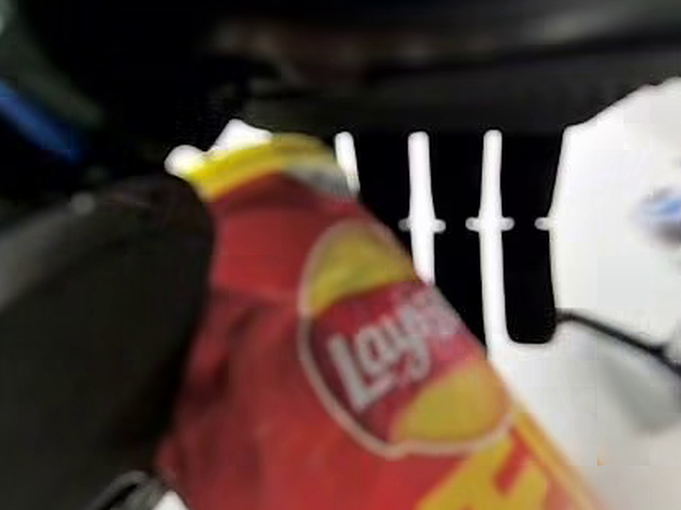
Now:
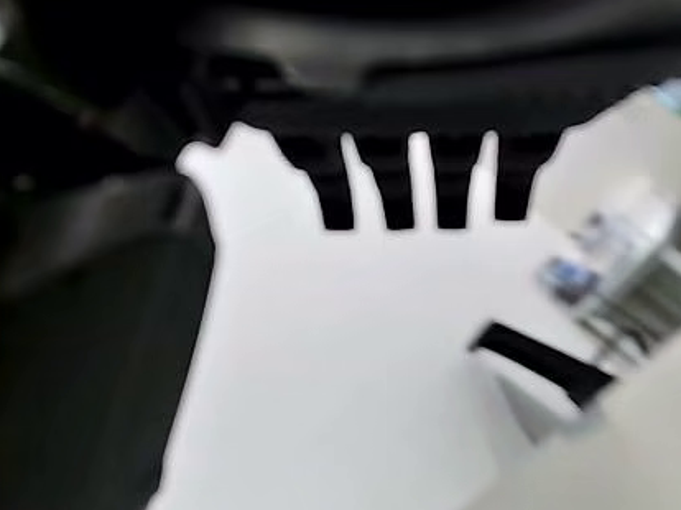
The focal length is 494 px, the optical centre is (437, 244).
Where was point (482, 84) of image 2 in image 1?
on the gripper
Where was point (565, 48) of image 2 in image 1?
on the gripper
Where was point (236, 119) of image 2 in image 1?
on the gripper
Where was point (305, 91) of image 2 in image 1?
on the gripper
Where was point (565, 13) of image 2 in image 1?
on the gripper
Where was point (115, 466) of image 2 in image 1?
on the gripper
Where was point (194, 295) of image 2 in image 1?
on the gripper
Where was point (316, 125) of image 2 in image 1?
on the gripper
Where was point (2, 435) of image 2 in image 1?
on the gripper
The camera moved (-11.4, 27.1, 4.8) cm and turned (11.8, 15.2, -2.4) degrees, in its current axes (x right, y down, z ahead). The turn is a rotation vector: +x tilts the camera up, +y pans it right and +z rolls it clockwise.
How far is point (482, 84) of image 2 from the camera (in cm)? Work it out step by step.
Same point in image 1: it moves with the camera, so can't triangulate
Estimated depth ≈ 6.6 cm
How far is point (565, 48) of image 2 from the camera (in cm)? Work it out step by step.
Same point in image 1: it moves with the camera, so can't triangulate
Estimated depth ≈ 6.1 cm
